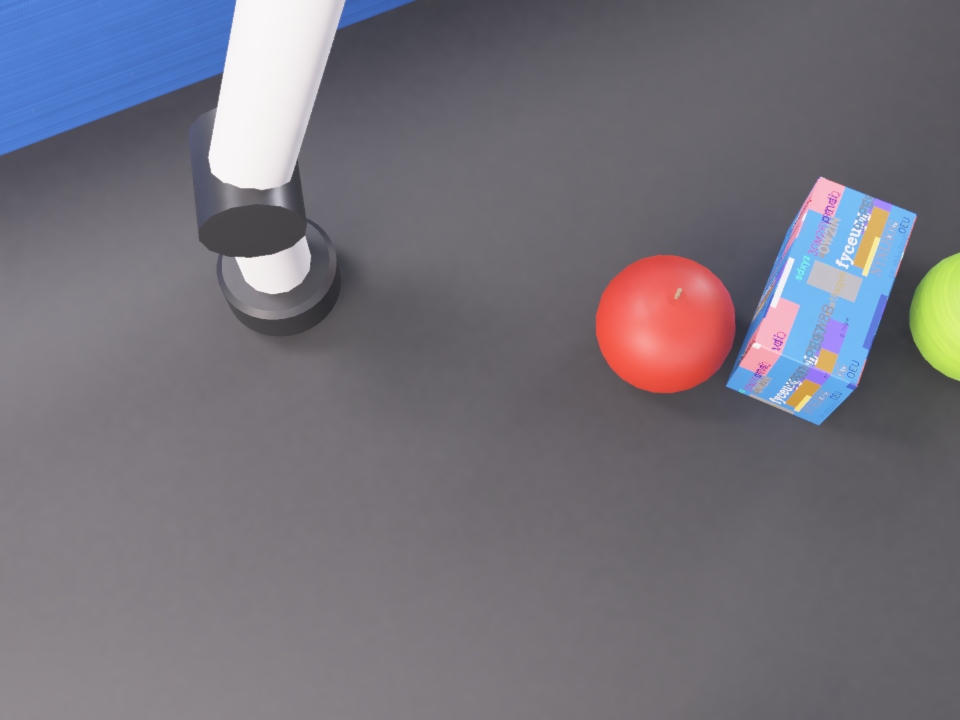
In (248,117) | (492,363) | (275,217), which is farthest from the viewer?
(492,363)

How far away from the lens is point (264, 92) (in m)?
0.48

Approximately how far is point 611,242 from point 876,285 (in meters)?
0.17

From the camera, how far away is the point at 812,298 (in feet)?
2.07

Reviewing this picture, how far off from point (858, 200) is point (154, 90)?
0.48 metres

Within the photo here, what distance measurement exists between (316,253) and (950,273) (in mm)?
386

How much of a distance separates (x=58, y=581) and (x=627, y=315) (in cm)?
36.9

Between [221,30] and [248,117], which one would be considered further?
[221,30]

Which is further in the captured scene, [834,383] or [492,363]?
[492,363]

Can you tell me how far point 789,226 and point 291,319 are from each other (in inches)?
13.31

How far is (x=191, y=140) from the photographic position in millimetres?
580

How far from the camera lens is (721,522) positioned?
0.66 m

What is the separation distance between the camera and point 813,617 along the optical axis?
2.085ft

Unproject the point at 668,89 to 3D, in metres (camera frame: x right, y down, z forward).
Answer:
(0.134, -0.193, 0.770)

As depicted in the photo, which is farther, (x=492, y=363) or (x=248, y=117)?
(x=492, y=363)

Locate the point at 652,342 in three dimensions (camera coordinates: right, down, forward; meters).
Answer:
(0.100, -0.010, 0.623)

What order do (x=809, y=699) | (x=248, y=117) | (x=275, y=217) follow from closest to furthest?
(x=248, y=117), (x=275, y=217), (x=809, y=699)

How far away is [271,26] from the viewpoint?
449 millimetres

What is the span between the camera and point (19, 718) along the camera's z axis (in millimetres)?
609

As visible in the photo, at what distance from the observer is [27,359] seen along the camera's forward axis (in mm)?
688

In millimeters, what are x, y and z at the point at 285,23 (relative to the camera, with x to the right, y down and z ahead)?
(-80, -139, 445)

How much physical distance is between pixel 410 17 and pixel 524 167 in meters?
0.15

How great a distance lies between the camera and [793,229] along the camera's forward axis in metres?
0.69
